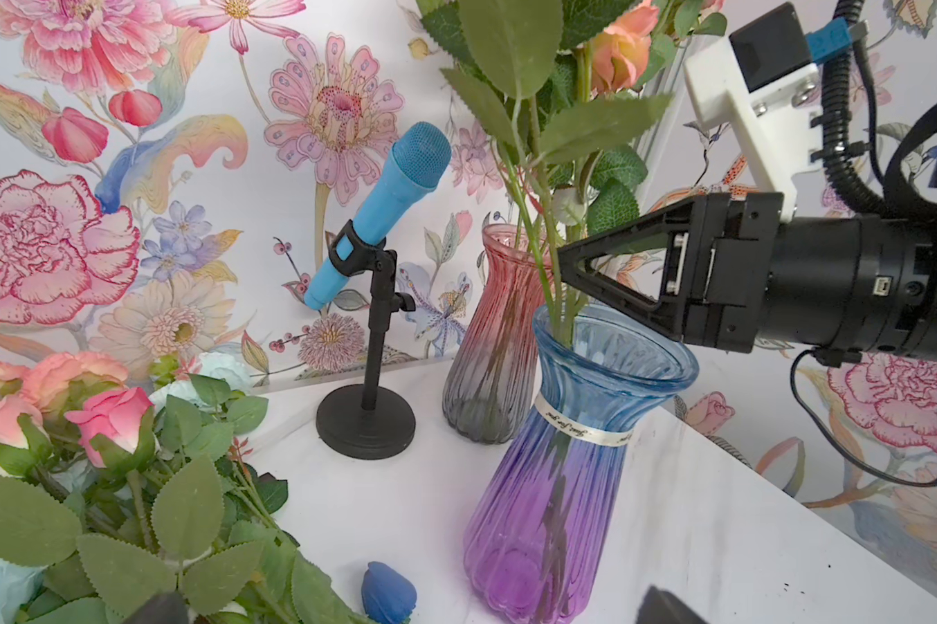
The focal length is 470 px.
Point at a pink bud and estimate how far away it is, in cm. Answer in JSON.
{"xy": [133, 106], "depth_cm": 39.6}
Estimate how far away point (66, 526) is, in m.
0.264
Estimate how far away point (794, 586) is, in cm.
44.0
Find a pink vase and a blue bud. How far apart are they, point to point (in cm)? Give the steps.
Pink vase: at (488, 386), depth ~ 51.1 cm
Blue bud: at (387, 590), depth ~ 32.8 cm
Gap in the image plane ~ 15.9 cm
Depth gap = 51.1 - 32.8 = 18.3 cm
Distance = sqrt(gap in the image plane**2 + depth gap**2) = sqrt(15.9**2 + 18.3**2) = 24.2 cm
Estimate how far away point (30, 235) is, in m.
0.402
